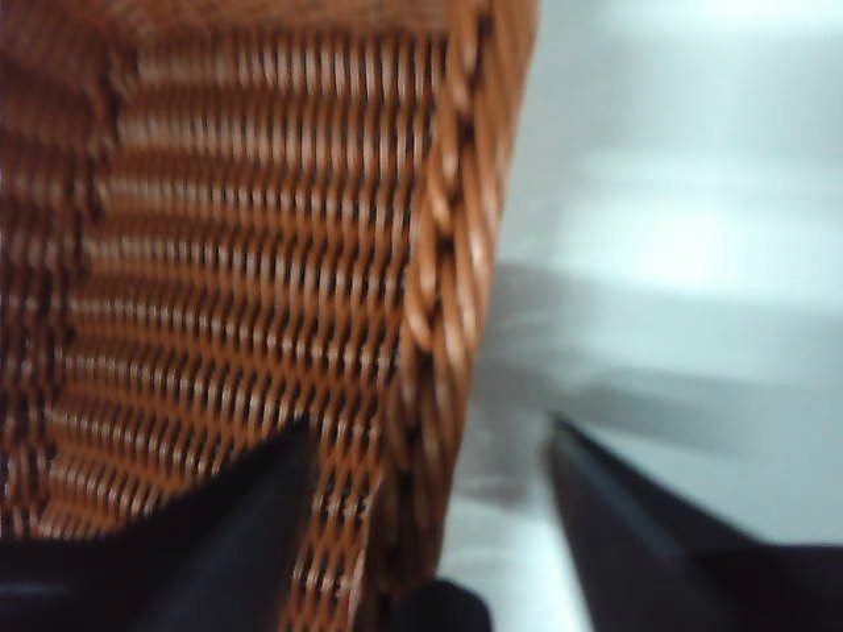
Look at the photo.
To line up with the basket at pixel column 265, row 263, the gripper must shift left.
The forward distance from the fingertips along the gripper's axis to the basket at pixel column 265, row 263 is 8.1 cm.
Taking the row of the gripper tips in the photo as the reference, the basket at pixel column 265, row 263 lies above it.
